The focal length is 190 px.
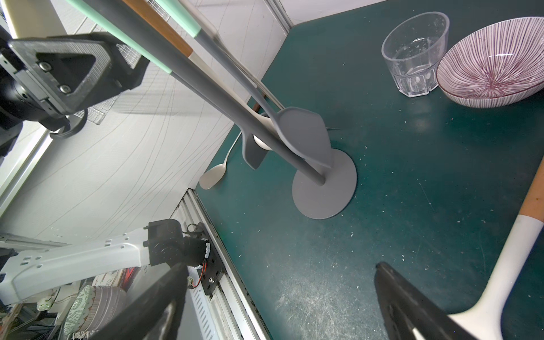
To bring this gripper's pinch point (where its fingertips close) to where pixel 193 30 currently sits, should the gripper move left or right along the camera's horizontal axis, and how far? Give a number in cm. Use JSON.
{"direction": "left", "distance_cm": 7.5}

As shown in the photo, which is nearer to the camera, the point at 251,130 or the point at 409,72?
the point at 251,130

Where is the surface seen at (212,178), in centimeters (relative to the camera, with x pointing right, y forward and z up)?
(-22.7, 66.0, -3.9)

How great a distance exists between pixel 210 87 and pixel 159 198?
64.8 cm

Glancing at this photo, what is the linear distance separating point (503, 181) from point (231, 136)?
0.67 meters

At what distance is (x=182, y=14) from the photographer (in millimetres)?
158

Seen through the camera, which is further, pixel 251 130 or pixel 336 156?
pixel 336 156

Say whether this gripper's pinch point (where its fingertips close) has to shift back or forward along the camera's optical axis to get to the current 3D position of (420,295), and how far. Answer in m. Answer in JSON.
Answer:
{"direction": "back", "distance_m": 0.022}

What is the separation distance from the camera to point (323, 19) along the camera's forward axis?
0.67m

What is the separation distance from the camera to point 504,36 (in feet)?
0.82

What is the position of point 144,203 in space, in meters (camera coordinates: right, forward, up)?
(-0.482, 0.683, -0.127)

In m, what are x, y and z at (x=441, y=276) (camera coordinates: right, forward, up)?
(0.194, 0.228, -0.124)

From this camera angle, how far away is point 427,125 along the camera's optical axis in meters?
0.31

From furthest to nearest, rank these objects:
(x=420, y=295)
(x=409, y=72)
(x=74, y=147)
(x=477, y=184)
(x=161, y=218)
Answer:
(x=161, y=218) → (x=74, y=147) → (x=409, y=72) → (x=477, y=184) → (x=420, y=295)

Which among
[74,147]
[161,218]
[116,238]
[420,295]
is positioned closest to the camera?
[420,295]

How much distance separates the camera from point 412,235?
262 mm

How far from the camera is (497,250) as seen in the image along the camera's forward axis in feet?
0.69

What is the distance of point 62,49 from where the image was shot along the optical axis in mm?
183

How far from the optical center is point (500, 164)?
0.24 m

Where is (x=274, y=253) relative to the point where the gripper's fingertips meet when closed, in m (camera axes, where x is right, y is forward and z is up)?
(-0.008, 0.290, -0.114)

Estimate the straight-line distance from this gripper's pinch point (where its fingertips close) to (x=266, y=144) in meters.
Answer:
0.20

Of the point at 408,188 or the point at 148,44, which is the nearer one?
the point at 148,44

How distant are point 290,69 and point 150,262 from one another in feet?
2.10

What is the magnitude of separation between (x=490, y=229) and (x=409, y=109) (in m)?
0.20

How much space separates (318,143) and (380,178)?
12.7 cm

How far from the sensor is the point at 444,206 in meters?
0.25

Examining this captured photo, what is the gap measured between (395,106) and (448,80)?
0.09 m
